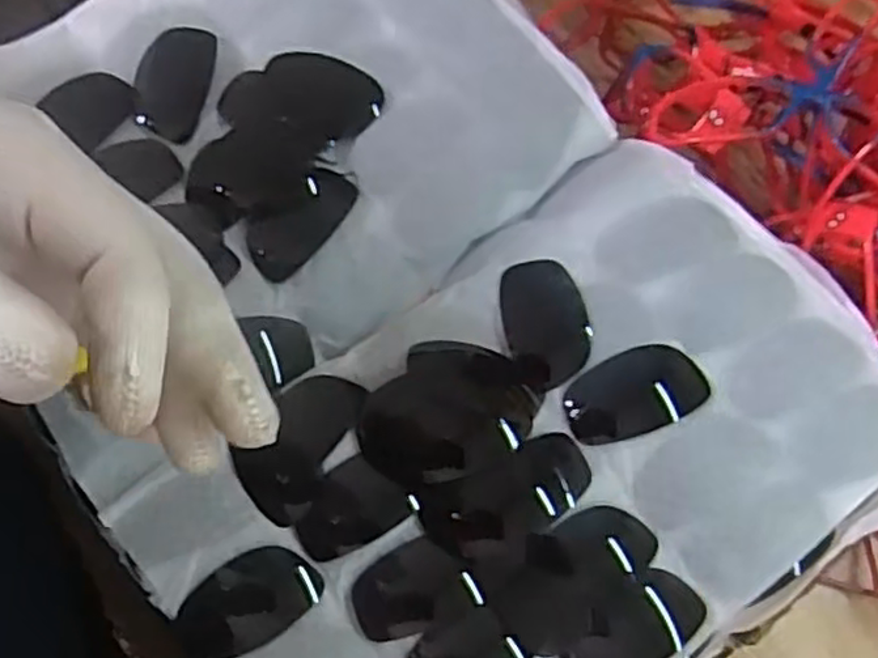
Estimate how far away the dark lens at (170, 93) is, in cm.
36.7
